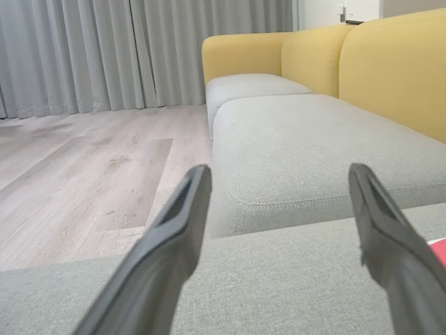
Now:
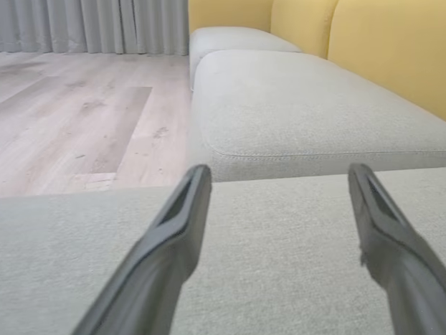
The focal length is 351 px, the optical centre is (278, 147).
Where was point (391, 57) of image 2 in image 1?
[400, 91]
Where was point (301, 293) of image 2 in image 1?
out of view
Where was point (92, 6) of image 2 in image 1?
[113, 67]
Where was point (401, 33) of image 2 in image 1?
[407, 68]
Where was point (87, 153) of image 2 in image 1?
[116, 208]
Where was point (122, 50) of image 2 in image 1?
[143, 105]
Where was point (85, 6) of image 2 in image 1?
[107, 68]
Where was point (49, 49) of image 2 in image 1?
[75, 110]
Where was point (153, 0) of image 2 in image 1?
[169, 56]
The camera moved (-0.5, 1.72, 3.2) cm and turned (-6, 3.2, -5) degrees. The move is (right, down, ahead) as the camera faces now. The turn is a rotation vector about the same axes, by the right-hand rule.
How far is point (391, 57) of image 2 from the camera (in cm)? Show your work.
Same point in image 1: (400, 91)
Lens distortion: small
Corrected for the turn = (400, 91) rotated by (6, -3.2, 5) degrees = (387, 64)
Shift in y = 64 - 57 = 7 px, too small to triangulate
Depth ≈ 110.8 cm
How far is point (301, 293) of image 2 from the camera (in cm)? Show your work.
Same point in image 1: out of view, so can't triangulate
Depth ≈ 23.3 cm
